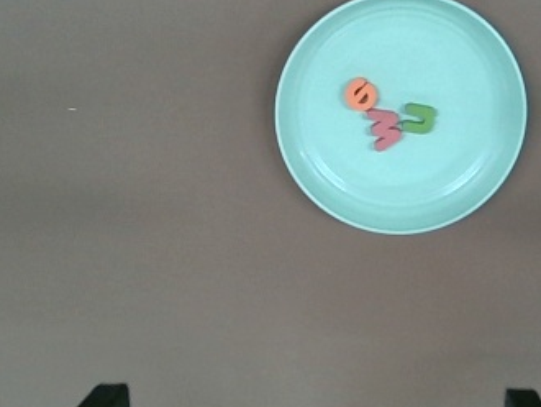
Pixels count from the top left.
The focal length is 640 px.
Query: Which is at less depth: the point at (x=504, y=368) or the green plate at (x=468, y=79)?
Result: The green plate at (x=468, y=79) is closest.
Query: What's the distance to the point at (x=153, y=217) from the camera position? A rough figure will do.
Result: The point at (x=153, y=217) sits about 0.58 m away.
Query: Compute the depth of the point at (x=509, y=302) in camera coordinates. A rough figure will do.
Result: 0.56 m from the camera.
